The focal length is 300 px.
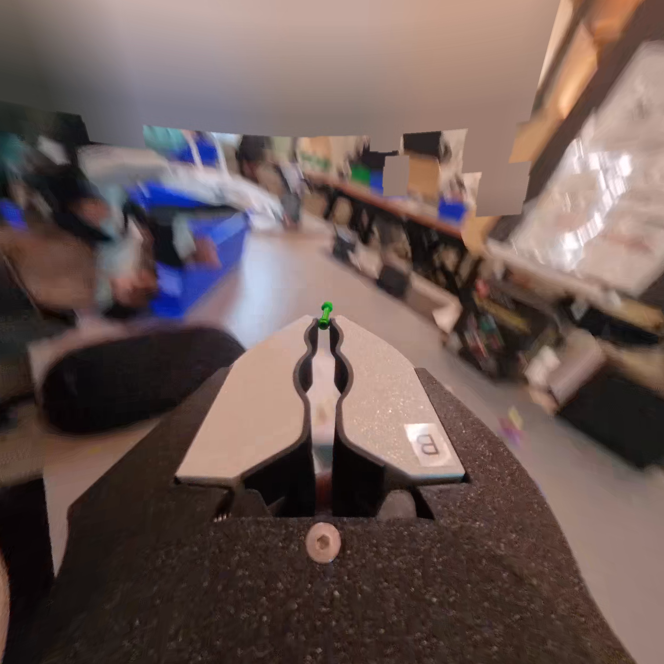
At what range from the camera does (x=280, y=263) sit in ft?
2.13

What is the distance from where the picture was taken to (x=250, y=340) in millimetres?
400

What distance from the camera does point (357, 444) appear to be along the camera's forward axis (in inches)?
2.78

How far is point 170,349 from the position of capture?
1.052 feet

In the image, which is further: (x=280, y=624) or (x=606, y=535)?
(x=606, y=535)

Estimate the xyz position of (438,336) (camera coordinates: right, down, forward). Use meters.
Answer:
(0.194, 0.007, 0.546)

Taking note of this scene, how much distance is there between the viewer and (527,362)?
1.482 feet

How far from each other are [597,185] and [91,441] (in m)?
0.69

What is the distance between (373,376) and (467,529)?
0.04 metres

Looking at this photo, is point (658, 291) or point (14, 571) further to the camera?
point (658, 291)

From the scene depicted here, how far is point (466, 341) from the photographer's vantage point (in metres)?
0.48

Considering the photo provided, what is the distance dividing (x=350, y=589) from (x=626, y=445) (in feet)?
1.64

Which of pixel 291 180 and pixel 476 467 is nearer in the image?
pixel 476 467

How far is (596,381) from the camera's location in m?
0.38

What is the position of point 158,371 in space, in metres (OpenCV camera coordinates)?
(-0.173, 0.039, 0.290)

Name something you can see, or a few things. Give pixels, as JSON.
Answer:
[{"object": "small green peg", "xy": [325, 315]}]

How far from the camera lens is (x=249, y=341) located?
15.62 inches

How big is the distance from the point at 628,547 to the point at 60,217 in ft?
1.80
